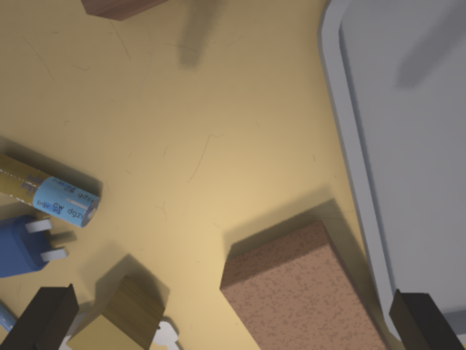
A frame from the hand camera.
Nearest to the fingers out of the key and pixel (179, 165)? -> pixel (179, 165)
How far past the fingertips, in the pointing direction, is the plug in centimeters? -> roughly 9.2 centimetres
For alignment with the cube at (119, 320), would you move the gripper left or right? -> left
How far forward of the tool tip is the cube at (119, 320), along the tool axis in centimeters? -> roughly 6.8 centimetres
